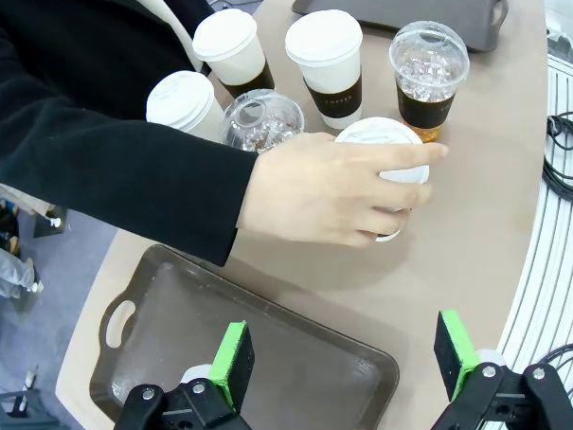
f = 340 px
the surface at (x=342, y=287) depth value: 16.6 inches.
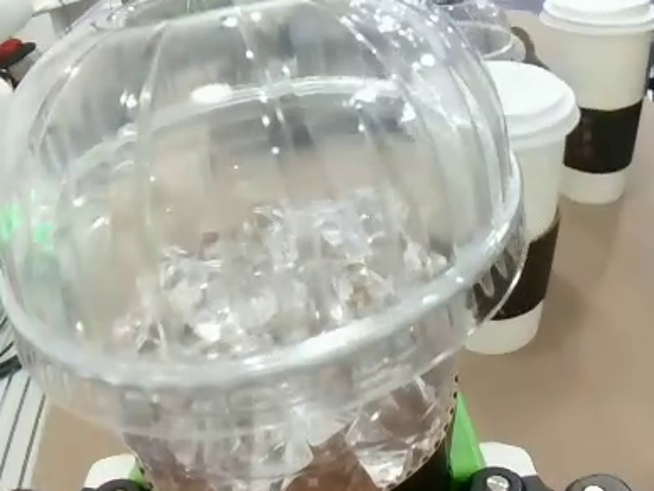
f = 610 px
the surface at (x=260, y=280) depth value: 2.9 inches.
